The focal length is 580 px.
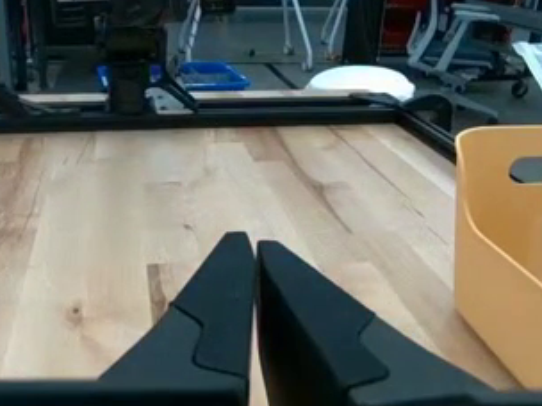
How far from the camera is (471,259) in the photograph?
1.250 ft

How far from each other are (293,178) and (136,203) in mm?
171

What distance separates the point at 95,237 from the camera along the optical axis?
46.9 cm

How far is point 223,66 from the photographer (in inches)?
96.09

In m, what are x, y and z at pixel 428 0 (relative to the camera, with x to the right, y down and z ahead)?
(1.060, -1.381, 3.954)

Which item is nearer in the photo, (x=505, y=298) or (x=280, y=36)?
(x=505, y=298)

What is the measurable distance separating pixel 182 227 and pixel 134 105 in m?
0.276

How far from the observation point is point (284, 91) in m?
0.901

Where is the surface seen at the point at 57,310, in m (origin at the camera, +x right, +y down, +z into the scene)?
(-0.144, 0.073, 0.379)

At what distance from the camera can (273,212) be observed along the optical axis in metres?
0.535

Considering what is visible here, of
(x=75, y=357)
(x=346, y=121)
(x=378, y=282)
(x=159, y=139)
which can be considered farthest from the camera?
(x=346, y=121)

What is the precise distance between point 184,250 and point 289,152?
25.2 cm

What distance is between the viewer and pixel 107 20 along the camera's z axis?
637 mm

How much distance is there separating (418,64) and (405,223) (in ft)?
10.698

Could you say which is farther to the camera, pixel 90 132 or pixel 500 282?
pixel 90 132

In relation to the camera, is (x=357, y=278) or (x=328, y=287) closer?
(x=328, y=287)

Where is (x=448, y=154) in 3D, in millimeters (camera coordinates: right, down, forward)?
(205, -59, 699)

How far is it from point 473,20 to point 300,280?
3.761m

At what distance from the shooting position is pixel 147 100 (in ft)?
2.372

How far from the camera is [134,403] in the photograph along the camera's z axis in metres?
0.035

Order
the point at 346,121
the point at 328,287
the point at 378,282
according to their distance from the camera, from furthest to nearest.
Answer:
the point at 346,121 > the point at 378,282 > the point at 328,287

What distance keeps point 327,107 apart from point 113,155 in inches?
12.32

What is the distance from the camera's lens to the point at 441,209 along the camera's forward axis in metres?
0.570
